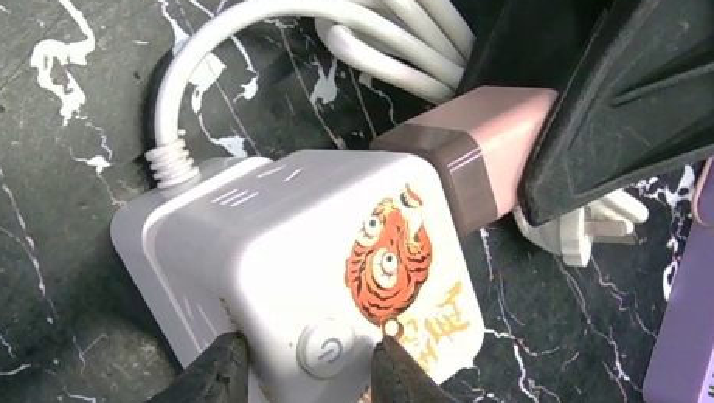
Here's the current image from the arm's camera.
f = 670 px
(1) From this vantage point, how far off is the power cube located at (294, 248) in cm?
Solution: Approximately 13.6cm
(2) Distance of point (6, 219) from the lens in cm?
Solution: Approximately 18.6cm
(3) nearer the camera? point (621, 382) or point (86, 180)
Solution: Point (86, 180)
